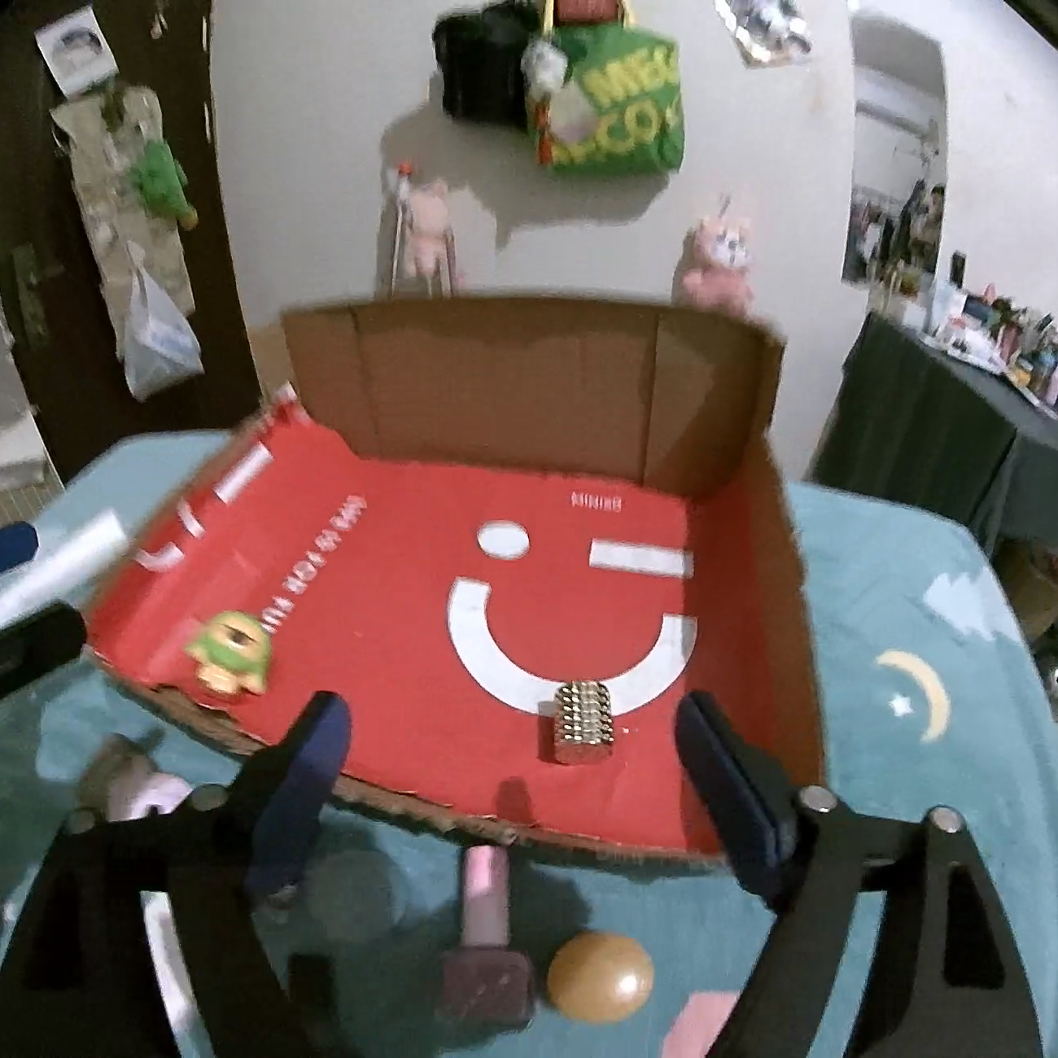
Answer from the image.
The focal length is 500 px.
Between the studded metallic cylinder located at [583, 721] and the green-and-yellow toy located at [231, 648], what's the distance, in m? 0.172 m.
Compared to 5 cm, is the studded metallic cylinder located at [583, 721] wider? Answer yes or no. No.
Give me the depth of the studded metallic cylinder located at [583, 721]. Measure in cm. 19.9 cm.
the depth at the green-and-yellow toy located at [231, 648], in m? 0.218 m.
